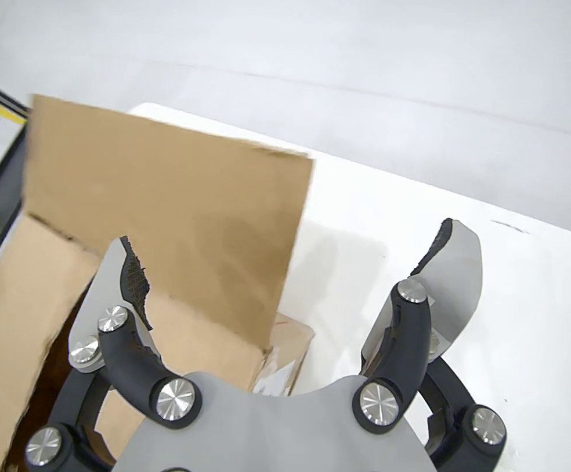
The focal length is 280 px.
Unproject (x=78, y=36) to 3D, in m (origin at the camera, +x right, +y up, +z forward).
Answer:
(-1.676, 1.590, 2.005)

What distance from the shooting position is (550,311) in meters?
0.26

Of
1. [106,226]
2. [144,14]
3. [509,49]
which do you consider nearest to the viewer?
[106,226]

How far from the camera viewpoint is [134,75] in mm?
1672

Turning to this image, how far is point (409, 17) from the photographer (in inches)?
47.21

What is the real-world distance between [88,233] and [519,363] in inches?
16.41

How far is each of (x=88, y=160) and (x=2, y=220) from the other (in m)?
1.24

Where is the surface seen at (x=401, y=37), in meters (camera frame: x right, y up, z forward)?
(0.545, 0.938, 1.191)

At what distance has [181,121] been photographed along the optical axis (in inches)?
18.42

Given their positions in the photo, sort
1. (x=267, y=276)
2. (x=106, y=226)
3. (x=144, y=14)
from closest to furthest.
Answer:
(x=267, y=276), (x=106, y=226), (x=144, y=14)

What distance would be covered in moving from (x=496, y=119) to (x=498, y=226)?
3.328 ft

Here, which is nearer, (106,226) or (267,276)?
(267,276)

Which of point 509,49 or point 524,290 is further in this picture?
point 509,49

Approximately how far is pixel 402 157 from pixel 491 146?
0.33 meters

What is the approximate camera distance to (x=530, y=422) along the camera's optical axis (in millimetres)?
248

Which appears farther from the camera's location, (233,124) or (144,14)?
(144,14)

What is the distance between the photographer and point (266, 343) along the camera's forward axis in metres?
0.17

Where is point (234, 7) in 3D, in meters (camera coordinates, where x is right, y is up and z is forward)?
(-0.331, 1.418, 1.566)

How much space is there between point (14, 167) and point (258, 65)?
121.0cm

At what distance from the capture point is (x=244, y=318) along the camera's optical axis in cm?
18.0

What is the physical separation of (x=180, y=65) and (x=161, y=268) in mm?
1794

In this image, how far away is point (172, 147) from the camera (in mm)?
188

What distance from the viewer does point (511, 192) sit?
920mm
